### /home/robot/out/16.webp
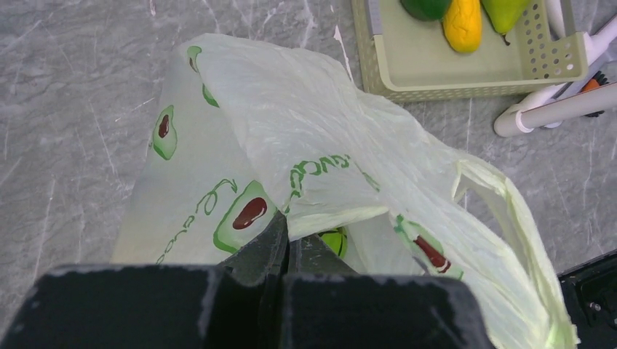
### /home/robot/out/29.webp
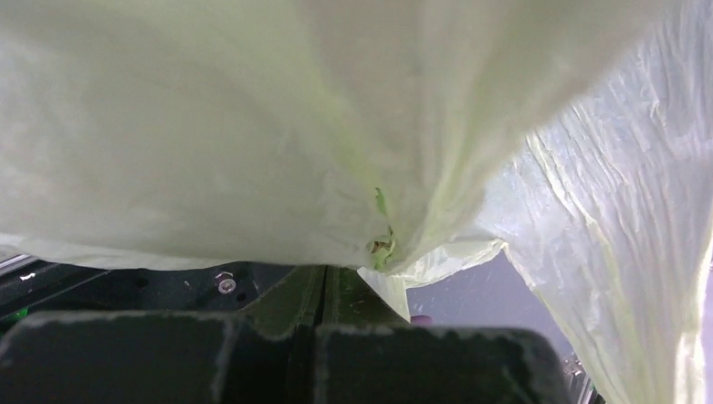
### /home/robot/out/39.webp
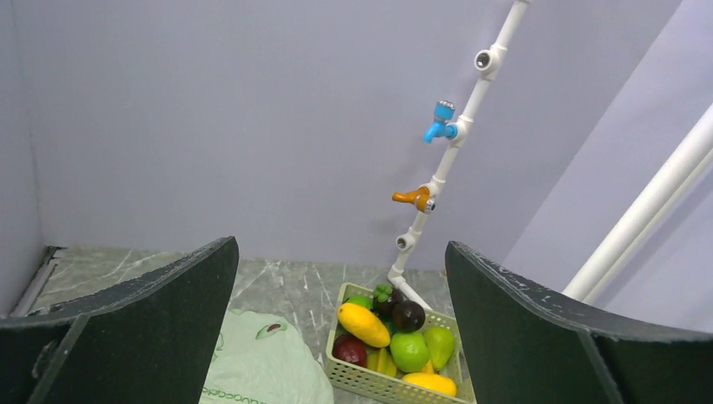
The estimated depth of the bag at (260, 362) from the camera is 48.0 centimeters.
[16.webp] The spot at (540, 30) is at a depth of 44.9 centimeters.
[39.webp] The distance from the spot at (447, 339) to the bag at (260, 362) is 45.8 centimeters.
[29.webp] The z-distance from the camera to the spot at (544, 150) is 22.4 centimeters.
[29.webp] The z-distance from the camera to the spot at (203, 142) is 18.1 centimeters.
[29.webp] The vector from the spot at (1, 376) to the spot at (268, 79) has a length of 15.6 centimeters.
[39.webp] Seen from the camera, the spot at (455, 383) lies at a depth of 73.4 centimeters.
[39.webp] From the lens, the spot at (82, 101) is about 62.4 centimeters away.
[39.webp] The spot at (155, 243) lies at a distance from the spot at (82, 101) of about 32.8 centimeters.
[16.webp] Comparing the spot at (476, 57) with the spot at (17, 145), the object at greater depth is the spot at (476, 57).
